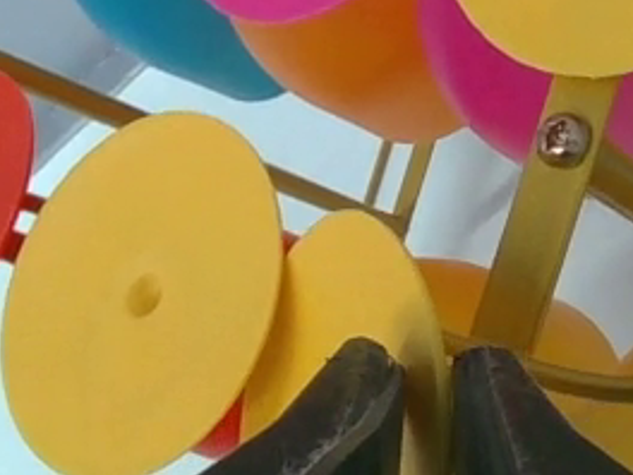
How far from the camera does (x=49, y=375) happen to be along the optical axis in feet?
0.709

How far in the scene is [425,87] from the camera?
1.091ft

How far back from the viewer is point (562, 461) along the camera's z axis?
92 mm

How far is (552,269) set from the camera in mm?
167

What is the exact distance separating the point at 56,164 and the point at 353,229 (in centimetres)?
64.1

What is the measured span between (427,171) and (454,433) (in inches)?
18.35

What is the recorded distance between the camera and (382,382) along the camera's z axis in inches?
4.73

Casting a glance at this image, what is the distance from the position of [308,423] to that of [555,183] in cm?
8.1

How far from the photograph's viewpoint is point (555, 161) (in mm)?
169

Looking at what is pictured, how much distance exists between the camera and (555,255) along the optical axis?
0.548 feet

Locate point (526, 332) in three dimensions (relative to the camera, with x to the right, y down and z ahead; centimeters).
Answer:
(3.5, 1.5, 16.7)

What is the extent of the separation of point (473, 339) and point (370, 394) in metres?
0.058

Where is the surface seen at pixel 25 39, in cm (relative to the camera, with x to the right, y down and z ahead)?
(-19.3, -13.4, 72.3)

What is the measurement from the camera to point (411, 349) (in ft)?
0.487

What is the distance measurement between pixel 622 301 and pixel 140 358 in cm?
35.2

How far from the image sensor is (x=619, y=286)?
0.505 meters

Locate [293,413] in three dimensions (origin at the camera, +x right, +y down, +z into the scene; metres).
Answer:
(-0.002, 0.018, 0.109)
